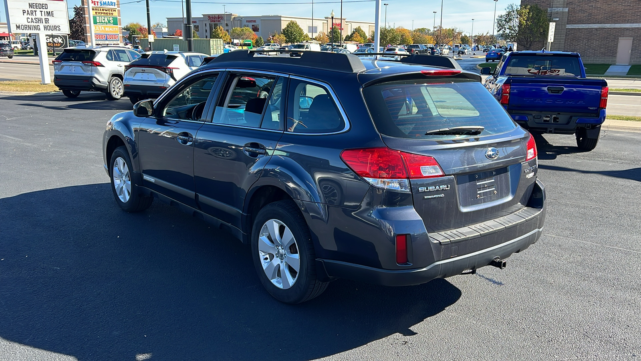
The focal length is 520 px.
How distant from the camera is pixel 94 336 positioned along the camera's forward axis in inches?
135

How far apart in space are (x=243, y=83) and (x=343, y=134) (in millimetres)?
1441

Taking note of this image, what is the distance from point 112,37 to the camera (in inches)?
1540

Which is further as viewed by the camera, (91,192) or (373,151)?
(91,192)

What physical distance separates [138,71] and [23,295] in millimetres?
13169

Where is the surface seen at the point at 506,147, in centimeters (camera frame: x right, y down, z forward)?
(132, -24, 369)

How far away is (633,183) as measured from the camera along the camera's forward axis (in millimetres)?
7520

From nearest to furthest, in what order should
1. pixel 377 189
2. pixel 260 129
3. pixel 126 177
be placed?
pixel 377 189, pixel 260 129, pixel 126 177

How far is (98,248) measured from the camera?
16.1 ft

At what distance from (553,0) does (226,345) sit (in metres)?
50.8

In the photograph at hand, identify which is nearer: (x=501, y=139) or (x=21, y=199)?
(x=501, y=139)

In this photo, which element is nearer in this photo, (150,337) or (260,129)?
(150,337)

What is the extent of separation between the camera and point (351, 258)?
3.37 meters

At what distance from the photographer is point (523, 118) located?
29.9ft

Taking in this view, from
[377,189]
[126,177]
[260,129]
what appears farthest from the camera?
[126,177]

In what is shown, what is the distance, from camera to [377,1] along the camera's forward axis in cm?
2189

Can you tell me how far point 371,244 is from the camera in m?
3.23

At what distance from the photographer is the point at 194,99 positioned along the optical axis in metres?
5.36

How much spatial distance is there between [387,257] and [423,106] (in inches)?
44.1

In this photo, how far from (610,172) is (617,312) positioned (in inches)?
204

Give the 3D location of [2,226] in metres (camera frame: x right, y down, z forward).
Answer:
(-3.36, 0.48, 5.50)

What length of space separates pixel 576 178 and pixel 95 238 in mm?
6660

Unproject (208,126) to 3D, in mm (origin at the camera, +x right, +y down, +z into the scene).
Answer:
(-974, -463, 4516)
